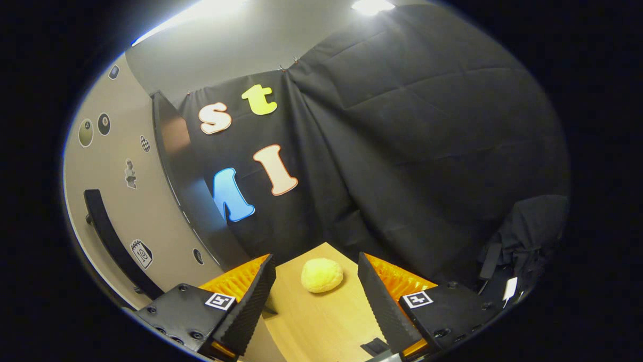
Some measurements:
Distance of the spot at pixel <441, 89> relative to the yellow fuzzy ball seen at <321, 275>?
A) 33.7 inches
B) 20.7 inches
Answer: A
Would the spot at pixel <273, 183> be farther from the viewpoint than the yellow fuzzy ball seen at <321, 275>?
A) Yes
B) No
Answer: A
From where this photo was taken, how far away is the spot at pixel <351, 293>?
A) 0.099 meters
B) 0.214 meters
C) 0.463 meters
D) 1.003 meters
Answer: C
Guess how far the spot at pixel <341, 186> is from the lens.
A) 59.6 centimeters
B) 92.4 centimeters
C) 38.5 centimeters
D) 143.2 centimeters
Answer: B
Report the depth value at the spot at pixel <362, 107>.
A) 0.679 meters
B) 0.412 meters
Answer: A
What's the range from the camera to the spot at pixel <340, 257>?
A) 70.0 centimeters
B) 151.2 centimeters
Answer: A
